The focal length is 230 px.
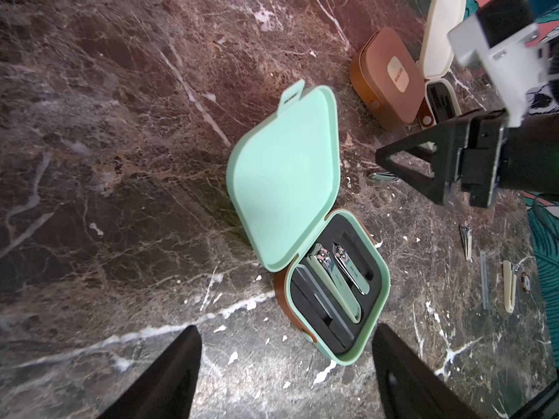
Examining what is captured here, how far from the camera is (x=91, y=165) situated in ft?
0.504

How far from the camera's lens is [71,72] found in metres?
0.154

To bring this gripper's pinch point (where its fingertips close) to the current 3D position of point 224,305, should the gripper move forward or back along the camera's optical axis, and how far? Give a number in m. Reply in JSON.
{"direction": "forward", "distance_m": 0.086}

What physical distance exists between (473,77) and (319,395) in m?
0.665

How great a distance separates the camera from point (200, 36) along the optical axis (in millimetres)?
202

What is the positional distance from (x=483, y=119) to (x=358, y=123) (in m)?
0.132

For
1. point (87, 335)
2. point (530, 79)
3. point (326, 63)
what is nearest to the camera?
point (87, 335)

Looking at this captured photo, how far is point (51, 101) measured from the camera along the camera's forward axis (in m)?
0.148

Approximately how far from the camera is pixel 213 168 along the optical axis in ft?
0.632

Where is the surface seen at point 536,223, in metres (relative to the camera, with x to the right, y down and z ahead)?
(0.657, 0.033, 0.584)

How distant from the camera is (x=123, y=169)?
0.531 ft

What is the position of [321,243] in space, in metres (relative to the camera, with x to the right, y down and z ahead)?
(0.039, 0.029, 0.219)

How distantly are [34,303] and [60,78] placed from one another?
0.423ft

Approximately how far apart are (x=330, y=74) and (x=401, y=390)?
0.950 ft

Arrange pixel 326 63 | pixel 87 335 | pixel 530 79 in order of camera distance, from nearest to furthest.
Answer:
pixel 87 335 → pixel 530 79 → pixel 326 63

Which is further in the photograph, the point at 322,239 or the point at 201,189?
the point at 322,239

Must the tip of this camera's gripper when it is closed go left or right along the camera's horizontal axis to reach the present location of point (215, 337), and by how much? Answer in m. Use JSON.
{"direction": "left", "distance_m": 0.050}

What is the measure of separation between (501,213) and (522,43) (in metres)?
0.440

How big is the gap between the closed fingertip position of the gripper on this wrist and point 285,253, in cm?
9.8

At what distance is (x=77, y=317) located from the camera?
0.463 feet

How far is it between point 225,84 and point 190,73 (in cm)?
3.0

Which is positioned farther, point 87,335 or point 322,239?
point 322,239

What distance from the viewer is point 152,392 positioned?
0.065 meters

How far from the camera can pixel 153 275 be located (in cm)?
16.2

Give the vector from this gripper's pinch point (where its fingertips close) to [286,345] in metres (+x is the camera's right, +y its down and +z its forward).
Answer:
(0.004, 0.061, 0.107)

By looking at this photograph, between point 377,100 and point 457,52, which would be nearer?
point 457,52

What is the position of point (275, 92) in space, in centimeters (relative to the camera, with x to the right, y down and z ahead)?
(-0.4, -11.0, 23.4)
